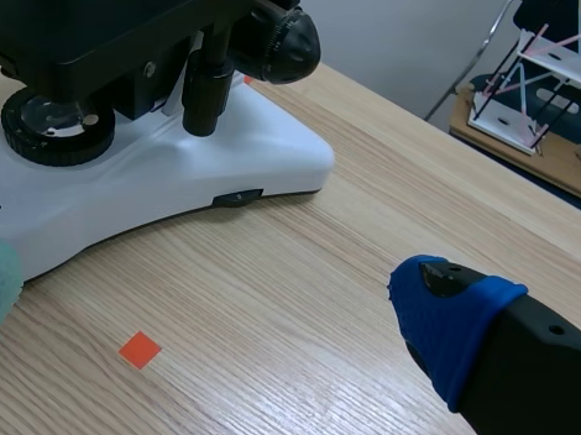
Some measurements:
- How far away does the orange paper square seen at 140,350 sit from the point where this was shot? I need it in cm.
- 30.6 cm.
